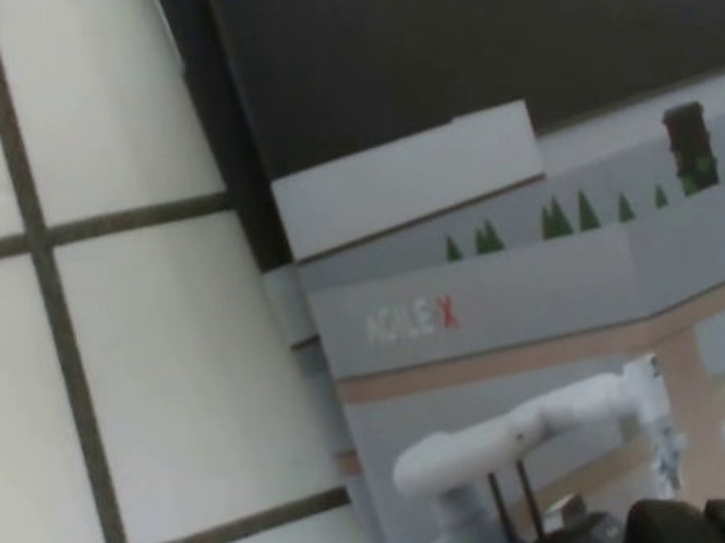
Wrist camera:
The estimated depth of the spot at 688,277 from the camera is 176 millimetres.
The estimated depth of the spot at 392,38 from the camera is 174 millimetres.
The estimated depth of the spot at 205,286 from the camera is 162 millimetres.
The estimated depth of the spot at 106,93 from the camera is 159 millimetres.
